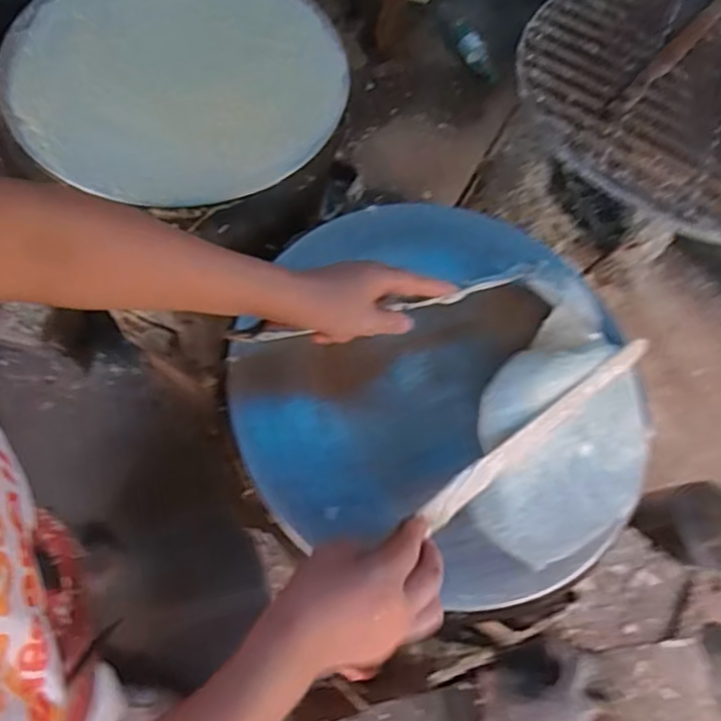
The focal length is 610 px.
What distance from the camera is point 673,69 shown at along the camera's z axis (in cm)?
77.6

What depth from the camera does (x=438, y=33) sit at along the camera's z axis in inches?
71.36

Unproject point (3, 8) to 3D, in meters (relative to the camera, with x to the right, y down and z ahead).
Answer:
(-0.436, -0.432, 0.653)

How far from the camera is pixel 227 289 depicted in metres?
0.43

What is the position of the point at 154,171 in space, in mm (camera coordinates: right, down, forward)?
(-211, -194, 582)

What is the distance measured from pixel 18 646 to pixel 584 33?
85.3cm

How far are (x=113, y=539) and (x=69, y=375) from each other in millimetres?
374

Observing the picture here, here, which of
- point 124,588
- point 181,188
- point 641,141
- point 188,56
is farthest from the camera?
point 124,588

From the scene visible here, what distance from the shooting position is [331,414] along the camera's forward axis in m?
0.56

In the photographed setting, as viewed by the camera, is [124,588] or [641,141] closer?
[641,141]

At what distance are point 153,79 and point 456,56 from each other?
1.47 meters

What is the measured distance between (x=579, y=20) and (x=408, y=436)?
588 mm

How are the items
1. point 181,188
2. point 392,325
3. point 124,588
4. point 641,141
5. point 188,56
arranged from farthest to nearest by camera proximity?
point 124,588
point 641,141
point 188,56
point 181,188
point 392,325

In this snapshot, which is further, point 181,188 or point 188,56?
point 188,56

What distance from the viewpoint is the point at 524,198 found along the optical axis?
2.997ft

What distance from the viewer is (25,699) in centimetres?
29.9

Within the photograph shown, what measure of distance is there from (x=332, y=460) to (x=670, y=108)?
0.58 m

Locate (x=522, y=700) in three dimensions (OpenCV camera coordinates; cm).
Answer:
(13.2, 29.0, 59.2)

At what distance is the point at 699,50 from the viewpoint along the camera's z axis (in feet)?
2.61

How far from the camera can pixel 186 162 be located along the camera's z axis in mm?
589

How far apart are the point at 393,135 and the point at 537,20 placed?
3.297ft

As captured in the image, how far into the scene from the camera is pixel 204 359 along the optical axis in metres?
1.00

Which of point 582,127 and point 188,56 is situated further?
point 582,127
